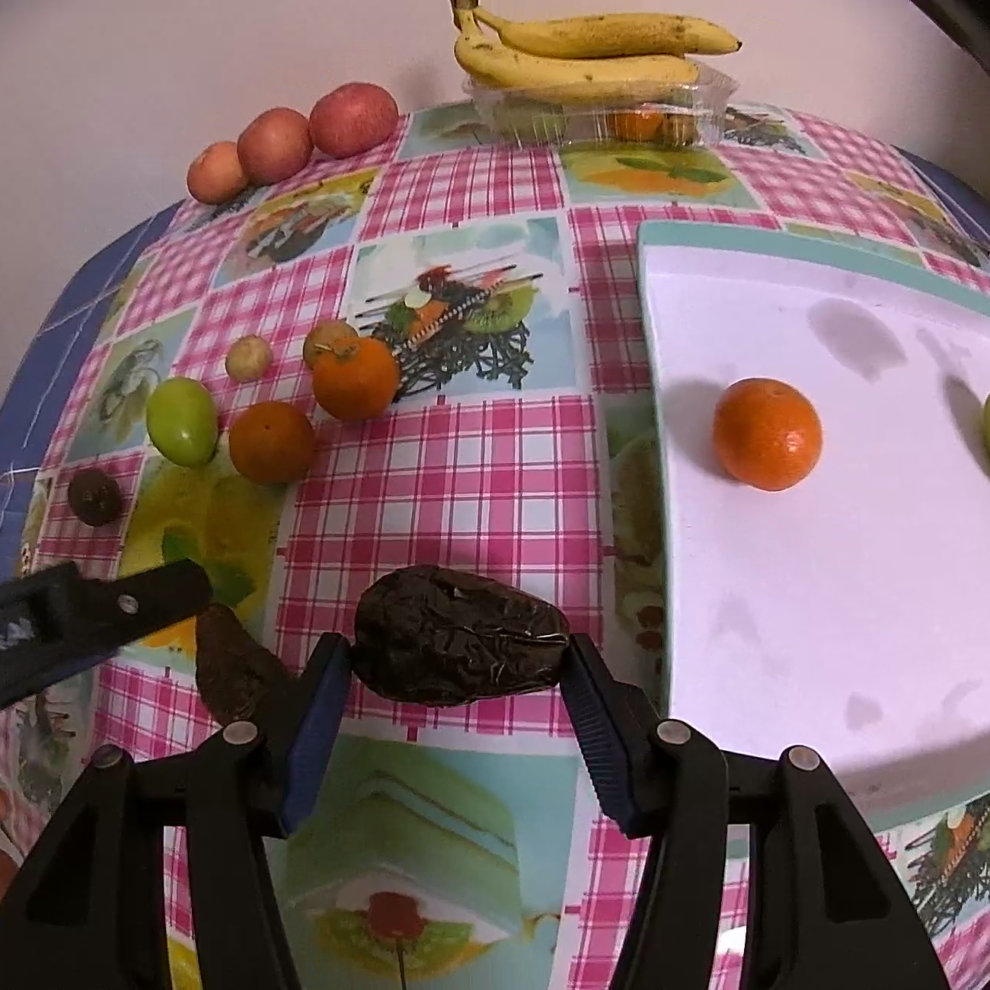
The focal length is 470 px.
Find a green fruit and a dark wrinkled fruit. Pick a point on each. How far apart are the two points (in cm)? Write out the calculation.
Green fruit: at (180, 417), depth: about 19.2 cm
Dark wrinkled fruit: at (438, 637), depth: about 10.4 cm
Offset in the image plane: about 14.8 cm
Depth offset = 19.2 - 10.4 = 8.8 cm
Straight-line distance = sqrt(offset in the image plane^2 + depth offset^2) = sqrt(14.8^2 + 8.8^2) = 17.2 cm
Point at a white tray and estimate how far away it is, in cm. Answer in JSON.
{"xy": [815, 589], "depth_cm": 12.2}
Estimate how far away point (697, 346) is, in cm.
16.2
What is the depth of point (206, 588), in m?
0.140
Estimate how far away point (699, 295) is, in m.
0.169
